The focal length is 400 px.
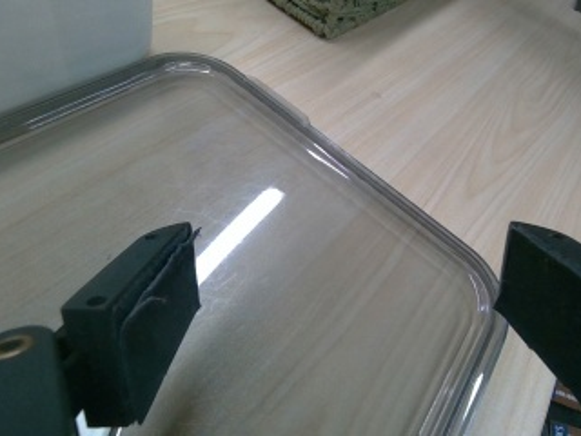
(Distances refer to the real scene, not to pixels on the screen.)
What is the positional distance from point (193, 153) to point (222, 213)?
33 mm

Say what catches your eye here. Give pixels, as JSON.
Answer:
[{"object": "clear tray", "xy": [380, 202]}]

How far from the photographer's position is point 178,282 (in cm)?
8.5

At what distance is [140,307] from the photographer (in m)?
0.069

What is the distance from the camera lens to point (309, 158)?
192 mm

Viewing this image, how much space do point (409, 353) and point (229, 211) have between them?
91 mm

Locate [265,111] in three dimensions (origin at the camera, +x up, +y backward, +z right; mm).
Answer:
(54, -202, -12)

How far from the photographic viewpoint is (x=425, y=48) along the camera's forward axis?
0.284 metres

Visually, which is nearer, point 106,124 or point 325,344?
point 325,344

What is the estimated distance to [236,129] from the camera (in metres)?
0.191

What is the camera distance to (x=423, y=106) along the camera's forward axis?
0.796ft

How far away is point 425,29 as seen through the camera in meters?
0.299

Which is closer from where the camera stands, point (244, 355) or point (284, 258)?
point (244, 355)

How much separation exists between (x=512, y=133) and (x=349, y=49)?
0.121m

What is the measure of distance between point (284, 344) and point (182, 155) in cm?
9.2

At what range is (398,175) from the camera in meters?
0.203

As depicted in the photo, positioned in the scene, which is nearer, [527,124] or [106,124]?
[106,124]

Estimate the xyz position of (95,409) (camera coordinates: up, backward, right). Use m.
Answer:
(-0.032, -0.066, -0.032)
